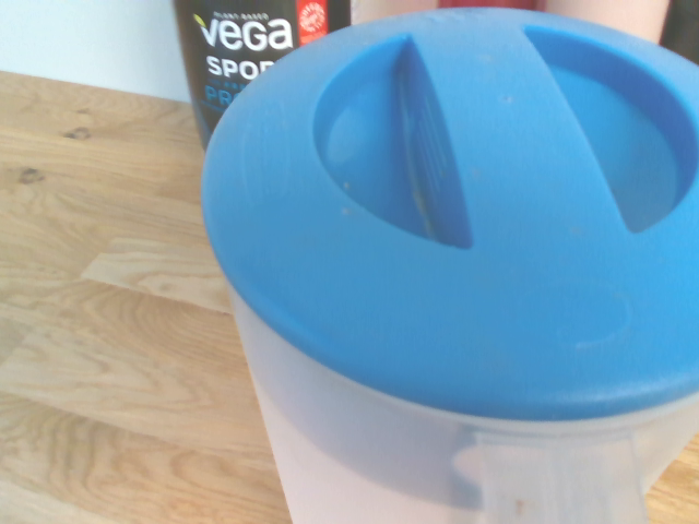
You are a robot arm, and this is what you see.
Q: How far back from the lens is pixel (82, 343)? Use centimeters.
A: 45.2cm
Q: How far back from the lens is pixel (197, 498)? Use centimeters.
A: 37.1cm
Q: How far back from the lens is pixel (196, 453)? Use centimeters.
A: 39.1cm
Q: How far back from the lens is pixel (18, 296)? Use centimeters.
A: 48.5cm
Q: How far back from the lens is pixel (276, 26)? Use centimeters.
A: 42.1cm
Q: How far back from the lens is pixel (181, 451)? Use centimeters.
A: 39.2cm
